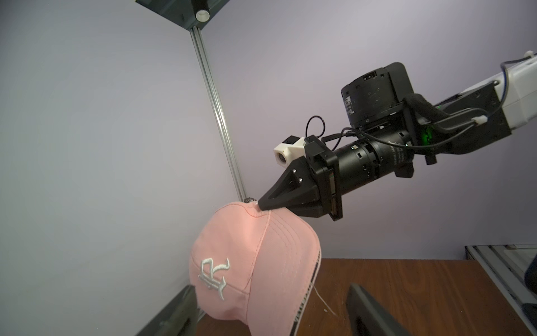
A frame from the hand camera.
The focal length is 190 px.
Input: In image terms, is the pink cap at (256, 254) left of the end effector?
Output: Yes.
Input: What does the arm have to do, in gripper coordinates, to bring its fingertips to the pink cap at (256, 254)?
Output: Left 1.3 centimetres, then down 6.1 centimetres, then forward 7.9 centimetres.
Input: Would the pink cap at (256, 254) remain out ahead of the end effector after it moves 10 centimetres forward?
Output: No.
